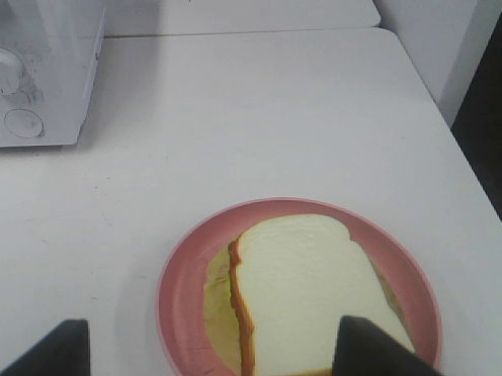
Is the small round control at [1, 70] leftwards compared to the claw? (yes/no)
Yes.

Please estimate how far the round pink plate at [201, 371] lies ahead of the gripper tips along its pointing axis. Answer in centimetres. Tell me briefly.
Roughly 20.4cm ahead of the tips.

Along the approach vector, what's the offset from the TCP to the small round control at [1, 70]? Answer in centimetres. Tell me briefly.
About 35.8cm along the axis.

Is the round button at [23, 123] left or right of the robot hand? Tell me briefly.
Going by the photo, left.

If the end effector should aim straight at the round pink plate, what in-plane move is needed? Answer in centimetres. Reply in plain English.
0.3cm left and 16.0cm down to line up with the round pink plate.

